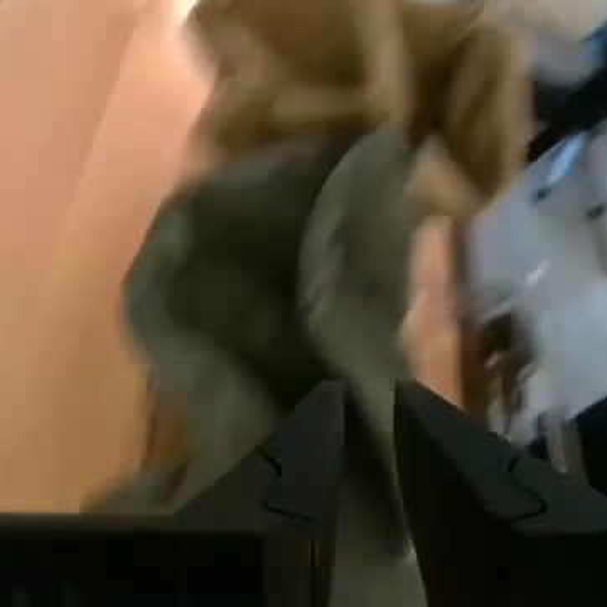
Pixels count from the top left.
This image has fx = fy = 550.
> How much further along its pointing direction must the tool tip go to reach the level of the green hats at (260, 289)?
107 mm
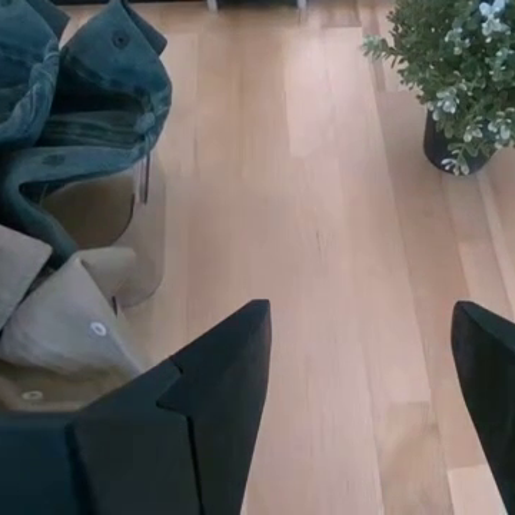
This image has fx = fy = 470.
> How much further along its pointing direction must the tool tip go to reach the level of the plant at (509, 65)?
230 mm
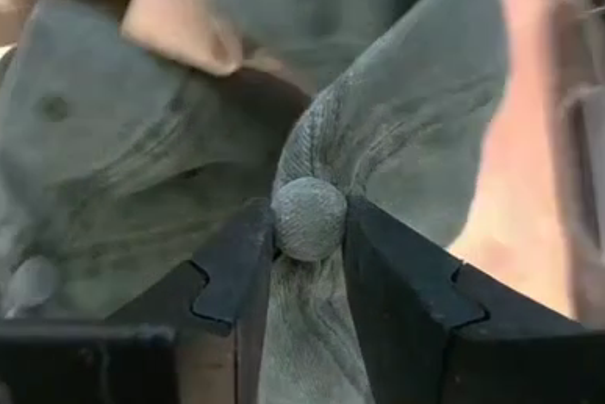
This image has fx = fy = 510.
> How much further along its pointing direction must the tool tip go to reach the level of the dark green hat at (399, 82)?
9 mm
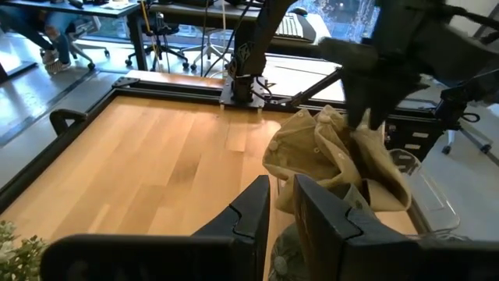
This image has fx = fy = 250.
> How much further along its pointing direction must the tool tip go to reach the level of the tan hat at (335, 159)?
176 mm
